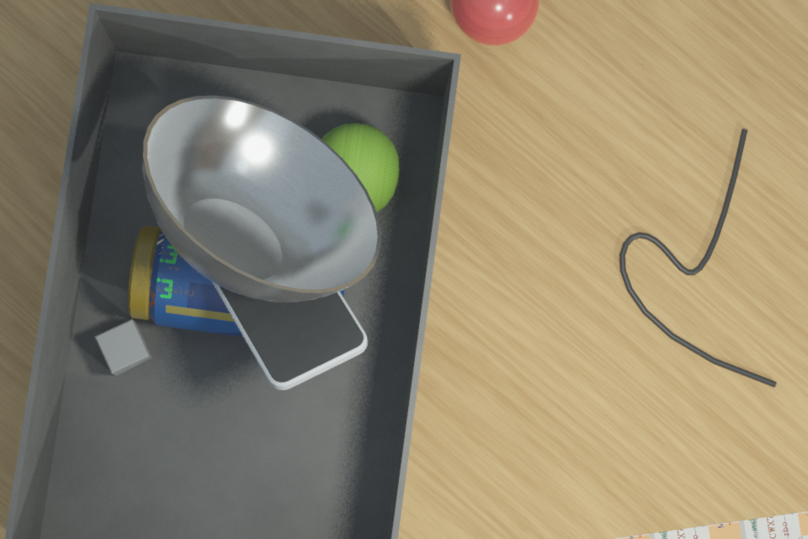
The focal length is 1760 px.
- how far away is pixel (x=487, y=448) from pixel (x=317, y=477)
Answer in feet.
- ~0.4 ft.
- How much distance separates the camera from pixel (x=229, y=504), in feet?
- ~4.3 ft.
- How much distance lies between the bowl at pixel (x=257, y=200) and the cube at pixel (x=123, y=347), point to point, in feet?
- ~0.5 ft.
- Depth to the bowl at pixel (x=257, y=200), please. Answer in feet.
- ~4.1 ft.
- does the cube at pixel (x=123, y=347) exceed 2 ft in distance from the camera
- Yep.
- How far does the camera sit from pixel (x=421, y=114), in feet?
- ~4.4 ft.
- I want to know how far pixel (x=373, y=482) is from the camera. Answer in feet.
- ~4.3 ft.
